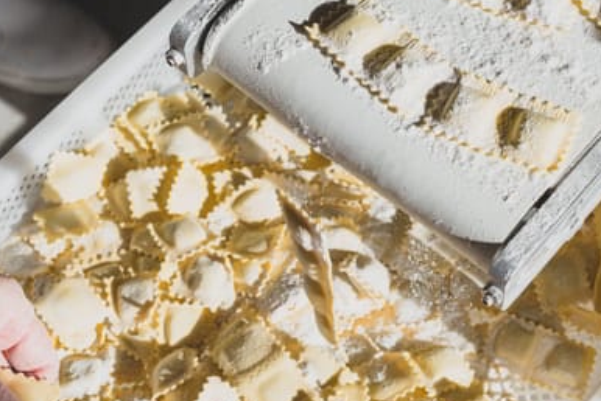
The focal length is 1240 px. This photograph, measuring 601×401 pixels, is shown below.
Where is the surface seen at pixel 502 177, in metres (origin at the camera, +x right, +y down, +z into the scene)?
(0.15, -0.02, 0.93)

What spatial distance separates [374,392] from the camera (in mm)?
1348

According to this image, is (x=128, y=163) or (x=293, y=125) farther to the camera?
(x=128, y=163)

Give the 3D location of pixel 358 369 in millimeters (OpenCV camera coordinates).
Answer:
(65, 188, 1377)

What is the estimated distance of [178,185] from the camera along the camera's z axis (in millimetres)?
1486

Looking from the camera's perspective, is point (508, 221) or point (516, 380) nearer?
point (508, 221)

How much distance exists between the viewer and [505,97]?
0.95 m

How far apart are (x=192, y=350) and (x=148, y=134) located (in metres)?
0.29

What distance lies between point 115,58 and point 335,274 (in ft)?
1.36

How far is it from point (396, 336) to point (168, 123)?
1.29 ft

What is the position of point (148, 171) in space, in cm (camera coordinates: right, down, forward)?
(-18, -3, 151)

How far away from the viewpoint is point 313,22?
3.26ft

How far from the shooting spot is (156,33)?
1.57m

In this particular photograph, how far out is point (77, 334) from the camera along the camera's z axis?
1429 mm

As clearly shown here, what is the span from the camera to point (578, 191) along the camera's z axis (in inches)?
35.9

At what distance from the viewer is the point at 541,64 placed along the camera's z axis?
970 mm

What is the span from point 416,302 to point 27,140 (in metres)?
0.51

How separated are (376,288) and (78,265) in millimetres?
360

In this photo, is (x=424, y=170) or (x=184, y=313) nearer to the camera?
(x=424, y=170)

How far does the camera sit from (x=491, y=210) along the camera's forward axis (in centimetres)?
92

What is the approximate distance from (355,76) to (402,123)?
0.05 metres
